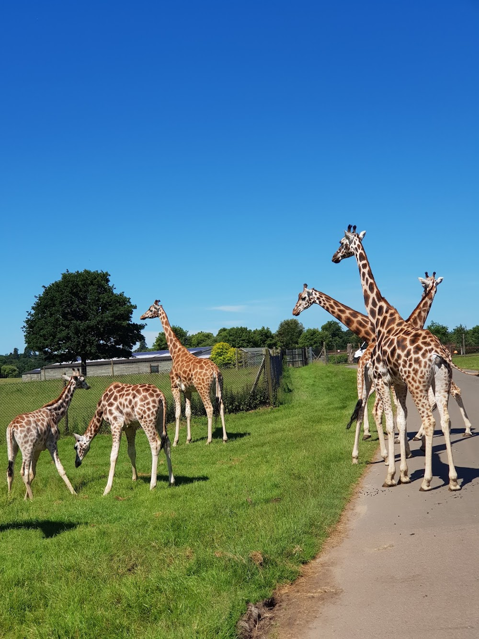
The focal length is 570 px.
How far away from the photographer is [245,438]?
1520 cm

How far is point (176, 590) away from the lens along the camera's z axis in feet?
16.8

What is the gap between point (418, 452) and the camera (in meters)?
11.2

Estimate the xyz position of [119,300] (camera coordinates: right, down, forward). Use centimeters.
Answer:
(-1268, -198, 6075)

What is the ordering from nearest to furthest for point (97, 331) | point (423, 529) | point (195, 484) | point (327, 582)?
point (327, 582), point (423, 529), point (195, 484), point (97, 331)

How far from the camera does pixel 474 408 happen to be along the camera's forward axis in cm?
1653

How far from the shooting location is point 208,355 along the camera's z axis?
3127 inches

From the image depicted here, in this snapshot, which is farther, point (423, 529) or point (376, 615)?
point (423, 529)

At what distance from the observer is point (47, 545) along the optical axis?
22.9ft

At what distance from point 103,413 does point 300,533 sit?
17.5 feet

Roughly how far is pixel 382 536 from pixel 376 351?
348 centimetres

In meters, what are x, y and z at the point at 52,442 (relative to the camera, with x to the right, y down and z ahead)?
(-3.47, 2.27, 10.62)

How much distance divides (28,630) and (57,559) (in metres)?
1.74

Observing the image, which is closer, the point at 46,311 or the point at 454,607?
the point at 454,607

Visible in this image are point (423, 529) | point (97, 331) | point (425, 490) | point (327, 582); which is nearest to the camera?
point (327, 582)

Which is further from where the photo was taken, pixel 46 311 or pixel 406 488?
pixel 46 311

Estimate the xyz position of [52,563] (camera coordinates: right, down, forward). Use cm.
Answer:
(-201, 263, 617)

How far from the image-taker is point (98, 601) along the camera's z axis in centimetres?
502

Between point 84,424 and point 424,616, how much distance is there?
15.9 metres

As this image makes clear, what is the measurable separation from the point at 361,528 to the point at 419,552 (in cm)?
111

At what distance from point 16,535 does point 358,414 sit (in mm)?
5904

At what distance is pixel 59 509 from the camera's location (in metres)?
8.92

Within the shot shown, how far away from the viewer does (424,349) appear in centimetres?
811
